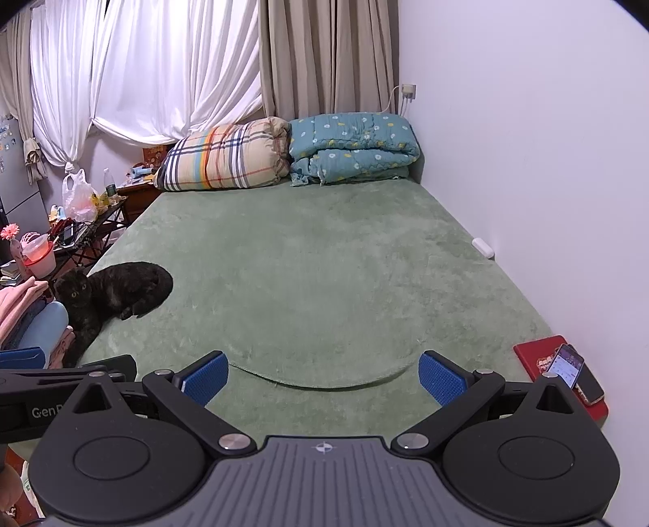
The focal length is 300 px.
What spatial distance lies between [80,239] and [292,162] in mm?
1159

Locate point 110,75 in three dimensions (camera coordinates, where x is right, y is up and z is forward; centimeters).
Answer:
(-159.5, 152.0, 138.5)

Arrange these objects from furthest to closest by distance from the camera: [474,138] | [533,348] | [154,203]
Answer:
[154,203] > [474,138] > [533,348]

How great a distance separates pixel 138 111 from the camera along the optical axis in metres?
1.608

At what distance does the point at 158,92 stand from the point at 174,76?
0.551 ft

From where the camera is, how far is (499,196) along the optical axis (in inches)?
33.26

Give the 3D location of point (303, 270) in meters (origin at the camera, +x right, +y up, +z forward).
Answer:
(-0.064, 0.029, 0.830)

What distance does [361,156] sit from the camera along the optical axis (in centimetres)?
142.4

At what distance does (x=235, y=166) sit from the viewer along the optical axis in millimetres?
1378

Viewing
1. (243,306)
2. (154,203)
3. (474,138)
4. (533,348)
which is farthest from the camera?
(154,203)

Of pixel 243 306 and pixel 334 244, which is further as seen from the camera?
pixel 334 244

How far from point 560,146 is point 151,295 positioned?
1139 mm

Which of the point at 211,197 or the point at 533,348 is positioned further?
the point at 211,197

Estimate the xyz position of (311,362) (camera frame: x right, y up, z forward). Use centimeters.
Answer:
(-2.9, -15.9, 57.3)

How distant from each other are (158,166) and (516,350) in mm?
2330

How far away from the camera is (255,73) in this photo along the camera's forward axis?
153.1cm

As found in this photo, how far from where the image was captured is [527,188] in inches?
27.42

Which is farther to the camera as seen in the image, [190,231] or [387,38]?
[387,38]

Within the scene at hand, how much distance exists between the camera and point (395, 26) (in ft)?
4.518

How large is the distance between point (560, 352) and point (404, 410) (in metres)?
0.384

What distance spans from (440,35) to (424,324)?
4.227 ft

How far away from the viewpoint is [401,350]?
0.588 m

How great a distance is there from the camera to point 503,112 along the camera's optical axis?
2.376 ft
